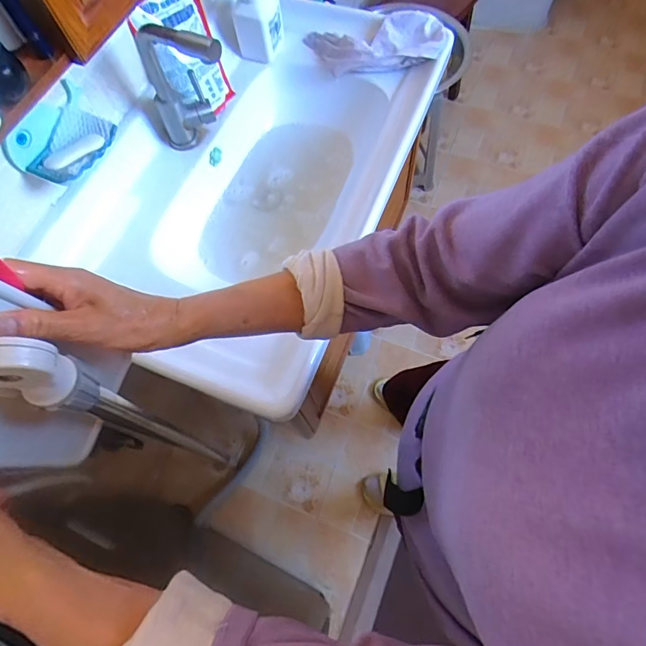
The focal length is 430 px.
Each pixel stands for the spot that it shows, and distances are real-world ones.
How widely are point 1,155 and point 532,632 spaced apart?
74.3 centimetres

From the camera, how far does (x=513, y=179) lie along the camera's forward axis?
5.456ft

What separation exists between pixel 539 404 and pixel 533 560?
0.080 metres

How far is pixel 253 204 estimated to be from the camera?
33.57 inches

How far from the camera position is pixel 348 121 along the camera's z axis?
0.873 metres

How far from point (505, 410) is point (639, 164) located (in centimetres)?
15.8

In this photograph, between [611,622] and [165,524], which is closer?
[611,622]

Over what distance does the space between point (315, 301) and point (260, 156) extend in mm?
607

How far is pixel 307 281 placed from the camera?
0.363 metres

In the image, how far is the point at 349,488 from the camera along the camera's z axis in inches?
52.56

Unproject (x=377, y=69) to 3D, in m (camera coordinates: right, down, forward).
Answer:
(0.105, -0.492, 0.804)

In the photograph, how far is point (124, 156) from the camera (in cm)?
75.7

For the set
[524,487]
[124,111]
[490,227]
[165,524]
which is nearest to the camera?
[524,487]

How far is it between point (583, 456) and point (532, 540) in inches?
2.01

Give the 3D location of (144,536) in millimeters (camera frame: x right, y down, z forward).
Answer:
(-447, 529, 1137)

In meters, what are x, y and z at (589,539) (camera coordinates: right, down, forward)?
(0.126, 0.101, 0.212)

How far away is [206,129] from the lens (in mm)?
796

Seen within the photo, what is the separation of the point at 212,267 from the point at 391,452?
847 mm

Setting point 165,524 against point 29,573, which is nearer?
point 29,573

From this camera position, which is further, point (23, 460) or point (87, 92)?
point (87, 92)

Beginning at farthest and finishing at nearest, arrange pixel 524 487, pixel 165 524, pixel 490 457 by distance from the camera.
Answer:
pixel 165 524
pixel 490 457
pixel 524 487

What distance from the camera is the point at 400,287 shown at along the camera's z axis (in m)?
0.371

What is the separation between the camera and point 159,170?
2.593ft
